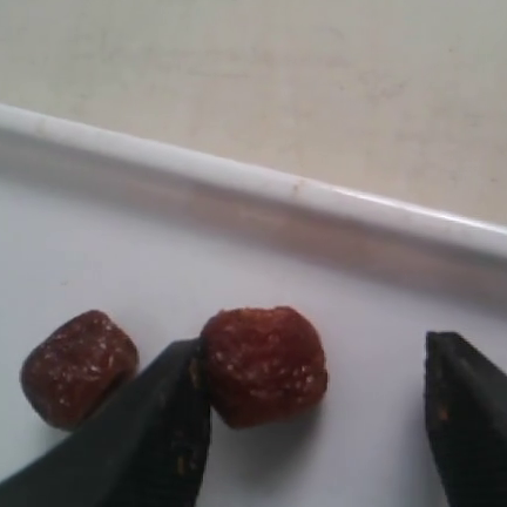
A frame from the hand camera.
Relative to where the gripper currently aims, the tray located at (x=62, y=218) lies 6.6 cm left and 1.9 cm up.
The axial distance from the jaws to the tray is 4.4 cm.
